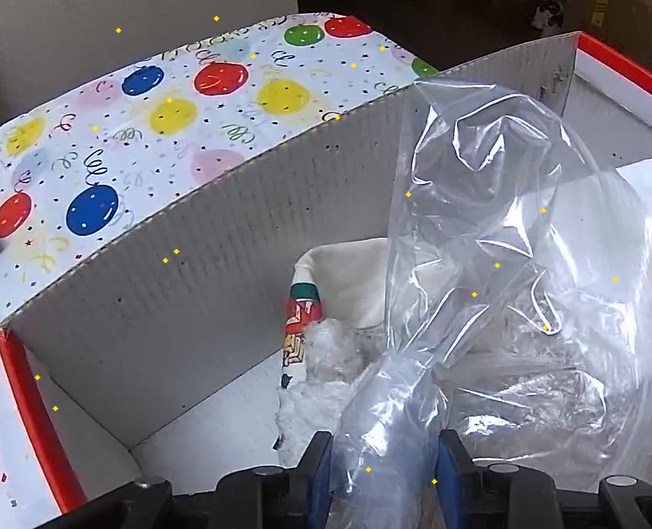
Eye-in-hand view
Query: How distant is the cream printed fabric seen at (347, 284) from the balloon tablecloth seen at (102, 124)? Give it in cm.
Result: The actual distance between the balloon tablecloth seen at (102, 124) and the cream printed fabric seen at (347, 284) is close to 27.4cm.
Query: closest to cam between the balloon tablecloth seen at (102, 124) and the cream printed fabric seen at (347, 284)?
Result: Checking the balloon tablecloth seen at (102, 124) against the cream printed fabric seen at (347, 284), the one with less depth is the cream printed fabric.
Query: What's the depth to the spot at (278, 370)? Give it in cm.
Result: The z-distance from the camera to the spot at (278, 370) is 24.5cm.
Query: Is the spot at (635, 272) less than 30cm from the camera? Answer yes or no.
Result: yes
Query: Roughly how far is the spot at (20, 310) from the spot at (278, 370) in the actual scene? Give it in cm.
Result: From the spot at (20, 310) to the spot at (278, 370) it is 12.7cm.
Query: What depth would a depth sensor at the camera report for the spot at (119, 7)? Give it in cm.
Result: Measured from the camera, the spot at (119, 7) is 98.3cm away.
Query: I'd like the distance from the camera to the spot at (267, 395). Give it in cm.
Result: From where the picture was taken, the spot at (267, 395) is about 23.8cm away.
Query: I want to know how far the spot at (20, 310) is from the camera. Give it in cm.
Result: The depth of the spot at (20, 310) is 14.8cm.
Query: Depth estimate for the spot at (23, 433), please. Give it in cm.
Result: The camera's distance to the spot at (23, 433) comes out to 23.6cm.
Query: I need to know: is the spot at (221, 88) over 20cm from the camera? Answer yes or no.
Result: yes
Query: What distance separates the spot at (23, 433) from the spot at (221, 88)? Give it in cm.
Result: The straight-line distance between the spot at (23, 433) and the spot at (221, 88) is 28.3cm.
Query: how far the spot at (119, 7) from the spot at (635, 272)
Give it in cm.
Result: The distance of the spot at (119, 7) from the spot at (635, 272) is about 113.1cm.
